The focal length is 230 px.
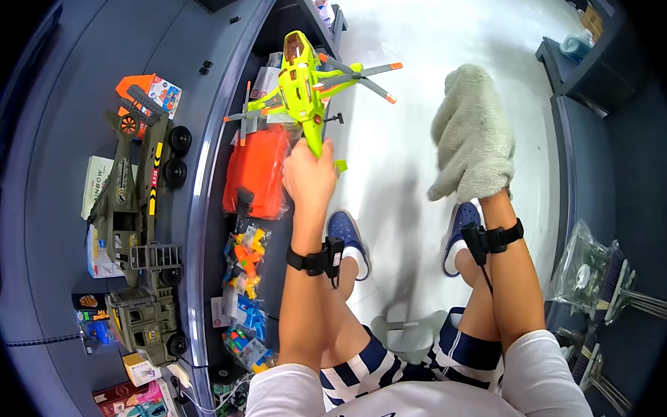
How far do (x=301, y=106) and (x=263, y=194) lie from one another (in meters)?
0.570

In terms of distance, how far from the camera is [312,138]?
372mm

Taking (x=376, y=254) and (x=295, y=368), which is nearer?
(x=295, y=368)

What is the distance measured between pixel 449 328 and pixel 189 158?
0.729 m

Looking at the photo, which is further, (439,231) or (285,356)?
(439,231)

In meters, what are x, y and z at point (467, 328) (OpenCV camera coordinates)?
(0.271, 0.239, 0.362)

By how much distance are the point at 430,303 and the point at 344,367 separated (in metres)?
0.619

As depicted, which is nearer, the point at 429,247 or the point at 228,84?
the point at 228,84

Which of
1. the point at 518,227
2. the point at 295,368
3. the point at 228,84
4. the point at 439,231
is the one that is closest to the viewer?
the point at 518,227

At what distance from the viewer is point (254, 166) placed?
0.875 m

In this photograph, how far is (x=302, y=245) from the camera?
34.4 centimetres

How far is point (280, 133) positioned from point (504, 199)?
811mm

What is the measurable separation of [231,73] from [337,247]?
1.611 feet

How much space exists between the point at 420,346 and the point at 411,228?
52.3 centimetres

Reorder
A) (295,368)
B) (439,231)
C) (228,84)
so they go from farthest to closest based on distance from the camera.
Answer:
(439,231), (228,84), (295,368)

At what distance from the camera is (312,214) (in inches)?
13.41

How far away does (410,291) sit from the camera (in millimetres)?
883

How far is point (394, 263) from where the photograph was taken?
90.4 centimetres

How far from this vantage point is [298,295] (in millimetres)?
340

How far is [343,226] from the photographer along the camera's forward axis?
0.932 m

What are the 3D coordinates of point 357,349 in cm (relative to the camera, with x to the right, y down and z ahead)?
(4.7, 28.3, 40.1)

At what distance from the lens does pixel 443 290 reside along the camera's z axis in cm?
85.2

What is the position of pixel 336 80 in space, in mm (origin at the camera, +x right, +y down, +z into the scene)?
(4, -178, 286)
